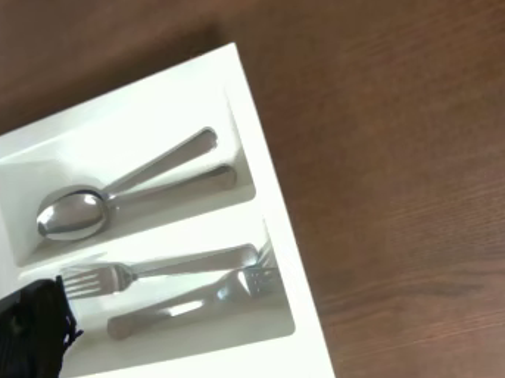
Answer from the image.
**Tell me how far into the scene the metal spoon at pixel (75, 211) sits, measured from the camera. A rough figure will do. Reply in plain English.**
43 cm.

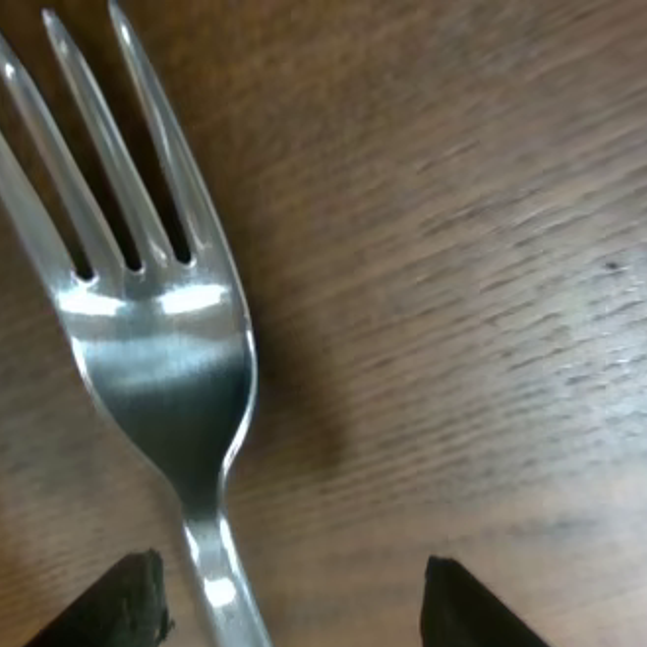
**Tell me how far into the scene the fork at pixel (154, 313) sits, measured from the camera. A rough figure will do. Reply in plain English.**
9 cm.

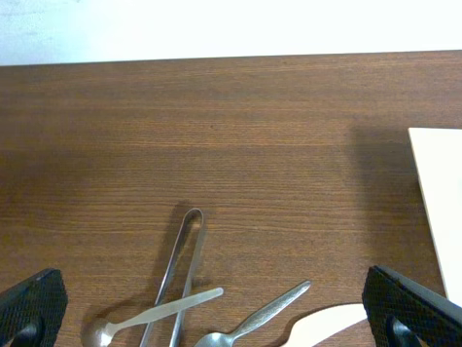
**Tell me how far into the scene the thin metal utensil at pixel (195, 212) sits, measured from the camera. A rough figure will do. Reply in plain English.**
34 cm.

